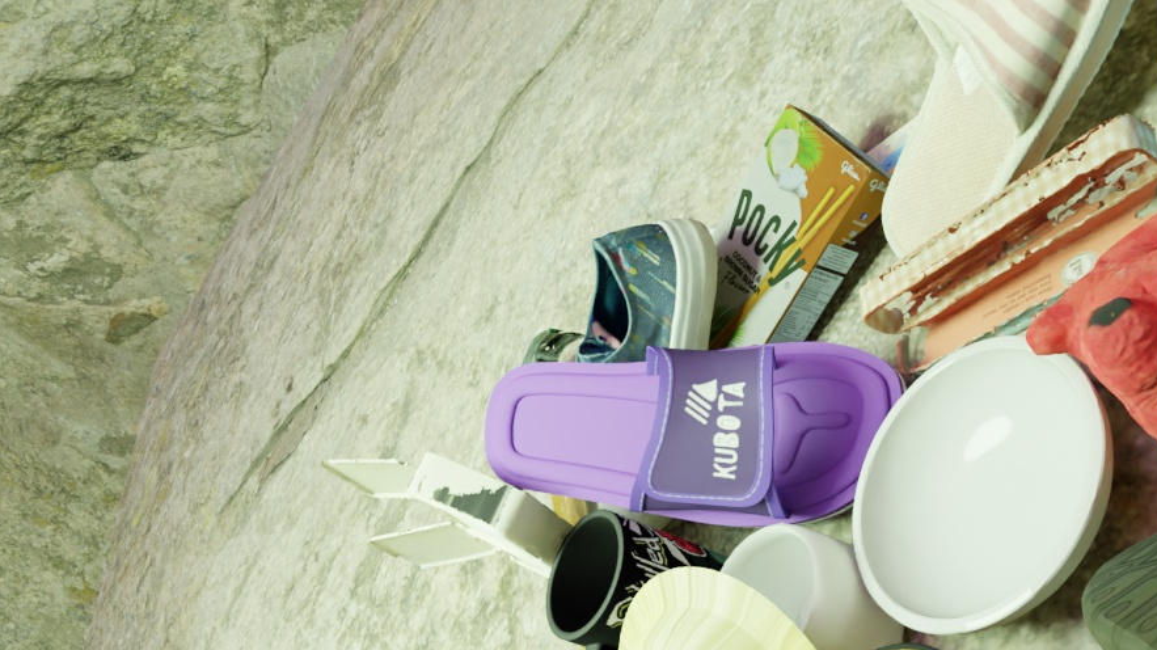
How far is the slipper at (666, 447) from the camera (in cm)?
69.5
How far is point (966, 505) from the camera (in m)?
0.559
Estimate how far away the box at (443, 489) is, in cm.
81.7
